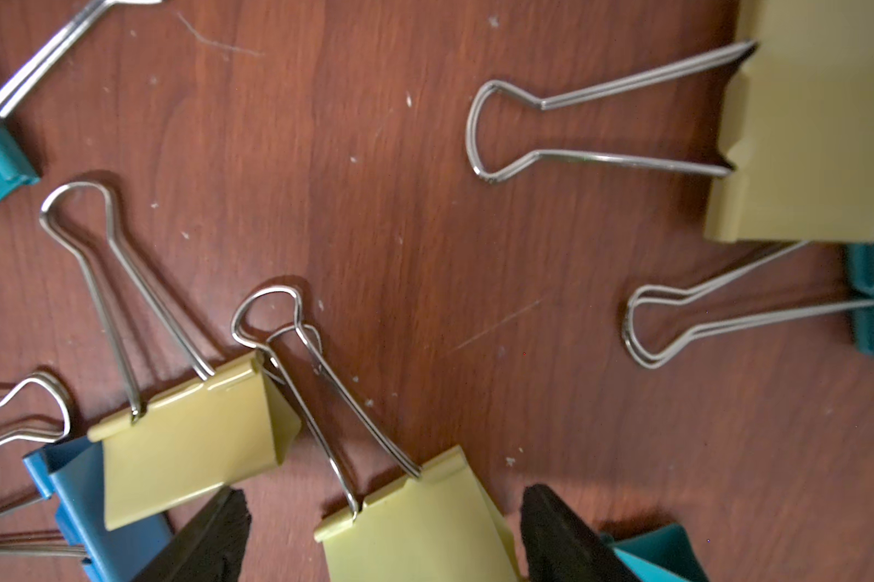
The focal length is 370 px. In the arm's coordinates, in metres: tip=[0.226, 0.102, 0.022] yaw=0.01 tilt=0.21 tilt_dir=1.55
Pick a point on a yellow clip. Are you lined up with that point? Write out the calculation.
Yellow clip: pixel (418, 551)
Where the gripper would land: (389, 466)
Gap right in the picture ≈ 0.008 m
Gap up in the picture ≈ -0.014 m
Picture right, in the arm's axes = (cos(yaw), sin(yaw)) = (cos(0.01), sin(0.01)) = (1.000, 0.010)
Picture up, in the arm's axes = (-sin(yaw), cos(yaw)) = (-0.010, 1.000)
Move = gap right * picture right + gap up * picture up = 0.008 * (1.000, 0.010) + (-0.014) * (-0.010, 1.000) = (0.008, -0.014) m
Target = tip + move = (0.226, 0.102) + (0.008, -0.014) = (0.234, 0.088) m
Length of the move = sqrt(0.008^2 + (-0.014)^2) = 0.016 m
Lined up (within 0.02 m)? 0.016 < 0.02, so yes
